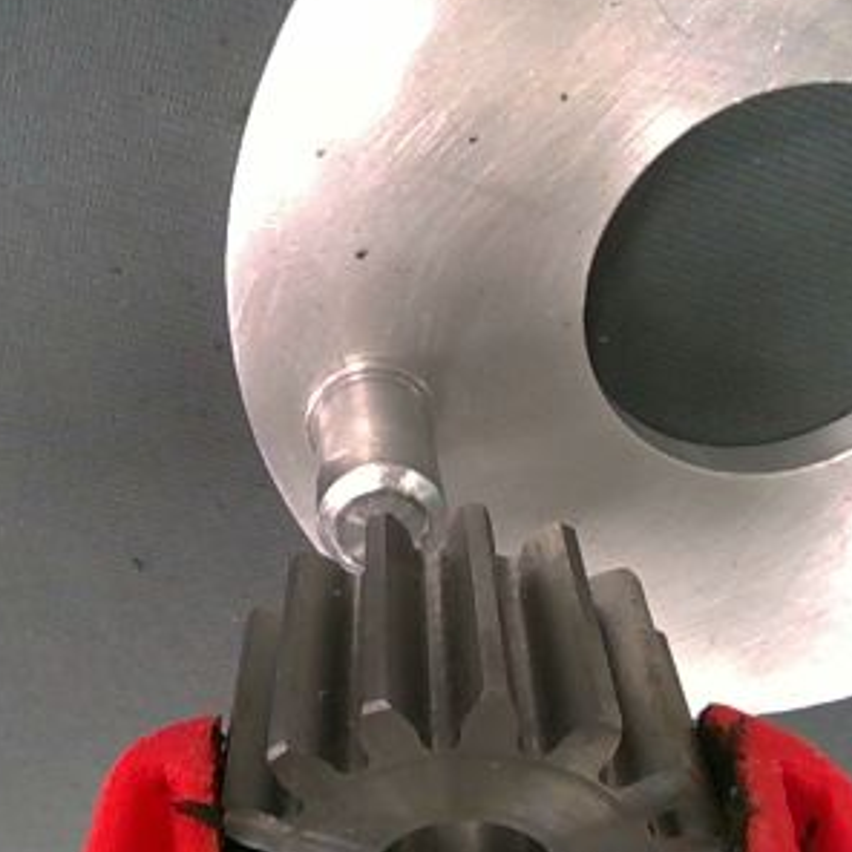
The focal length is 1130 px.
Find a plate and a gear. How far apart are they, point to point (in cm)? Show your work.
Plate: at (554, 116), depth ≈ 12.6 cm
Gear: at (461, 781), depth ≈ 8.2 cm
Gap in the image plane ≈ 6.4 cm
Depth gap = 12.6 - 8.2 = 4.4 cm
Total distance = sqrt(gap in the image plane^2 + depth gap^2) = sqrt(6.4^2 + 4.4^2) = 7.8 cm
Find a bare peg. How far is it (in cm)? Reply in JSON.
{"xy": [369, 456], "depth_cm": 12.4}
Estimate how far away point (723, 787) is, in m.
0.08
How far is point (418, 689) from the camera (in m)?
0.08
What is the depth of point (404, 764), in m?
0.08
